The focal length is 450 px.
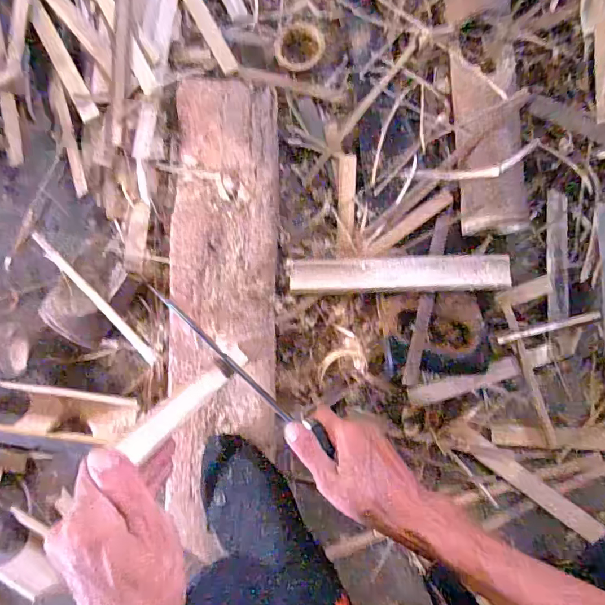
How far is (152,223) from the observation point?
53.9 cm

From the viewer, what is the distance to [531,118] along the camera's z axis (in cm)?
52.2

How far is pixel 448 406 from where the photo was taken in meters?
0.53

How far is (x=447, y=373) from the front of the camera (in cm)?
52.2

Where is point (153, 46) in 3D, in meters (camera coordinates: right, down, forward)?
(-0.175, -0.302, 0.533)

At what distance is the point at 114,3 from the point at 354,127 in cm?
32.1

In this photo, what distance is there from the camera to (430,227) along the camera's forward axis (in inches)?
20.20

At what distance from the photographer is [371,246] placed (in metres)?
0.52

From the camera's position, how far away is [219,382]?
1.390 ft

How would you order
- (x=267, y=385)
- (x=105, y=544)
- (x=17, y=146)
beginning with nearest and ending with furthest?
(x=105, y=544)
(x=267, y=385)
(x=17, y=146)

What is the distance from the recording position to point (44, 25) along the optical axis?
55.3 centimetres

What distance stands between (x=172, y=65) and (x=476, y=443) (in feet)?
1.87

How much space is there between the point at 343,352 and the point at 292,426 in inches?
5.10

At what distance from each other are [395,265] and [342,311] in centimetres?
8.1

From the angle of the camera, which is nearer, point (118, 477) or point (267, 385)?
point (118, 477)

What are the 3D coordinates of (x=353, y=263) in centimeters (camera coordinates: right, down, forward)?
(5.7, -4.4, 51.4)

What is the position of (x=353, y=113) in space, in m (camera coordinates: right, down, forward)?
(0.060, -0.225, 0.539)

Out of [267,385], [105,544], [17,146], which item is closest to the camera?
[105,544]

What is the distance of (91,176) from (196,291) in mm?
199

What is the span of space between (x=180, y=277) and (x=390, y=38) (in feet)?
1.24

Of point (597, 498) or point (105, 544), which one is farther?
point (597, 498)

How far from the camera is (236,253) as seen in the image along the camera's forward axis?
51.4 cm

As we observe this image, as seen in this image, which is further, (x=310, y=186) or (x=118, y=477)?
(x=310, y=186)
